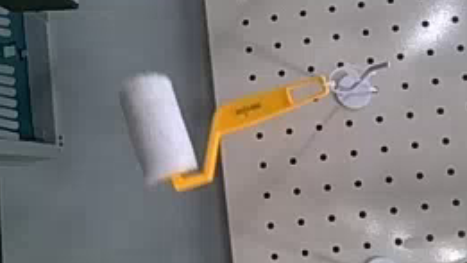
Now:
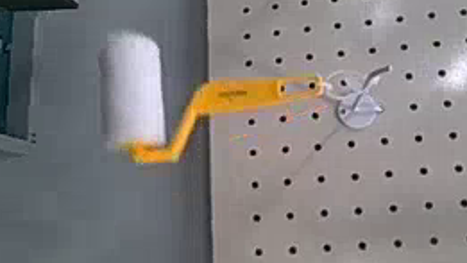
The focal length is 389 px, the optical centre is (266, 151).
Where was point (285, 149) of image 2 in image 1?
[289, 131]
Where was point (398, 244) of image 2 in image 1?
[393, 211]
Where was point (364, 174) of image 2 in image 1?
[361, 150]
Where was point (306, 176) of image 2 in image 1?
[310, 154]
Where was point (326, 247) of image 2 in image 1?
[331, 218]
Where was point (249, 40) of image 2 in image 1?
[248, 26]
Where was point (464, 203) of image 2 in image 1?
[450, 171]
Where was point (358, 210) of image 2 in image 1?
[358, 183]
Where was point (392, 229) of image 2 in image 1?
[389, 198]
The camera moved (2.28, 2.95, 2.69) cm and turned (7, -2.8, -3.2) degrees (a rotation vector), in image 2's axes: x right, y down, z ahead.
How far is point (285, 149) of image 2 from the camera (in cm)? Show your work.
Same point in image 1: (289, 131)
Lens distortion: small
Without the rotation = (289, 131) rotated by (-7, 2.8, 3.2) degrees = (308, 180)
Parallax in y = 180 - 149 = 31 px
Pixels from centre = 180 - 151 = 29 px
Depth = (focal length * move down - pixels from centre * move ahead) / parallax = (389 * 2.95 - 29 * 2.69) / 31 = (1147.55 - 78.01) / 31 = 1069.54 / 31 = 34.5 cm
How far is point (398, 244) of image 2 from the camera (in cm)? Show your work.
Same point in image 1: (393, 211)
Lens distortion: small
Without the rotation = (393, 211) rotated by (-7, 2.8, 3.2) degrees = (413, 270)
Parallax in y = 270 - 244 = 26 px
Pixels from centre = 270 - 151 = 119 px
Depth = (focal length * move down - pixels from centre * move ahead) / parallax = (389 * 2.95 - 119 * 2.69) / 26 = (1147.55 - 320.11) / 26 = 827.44 / 26 = 31.8 cm
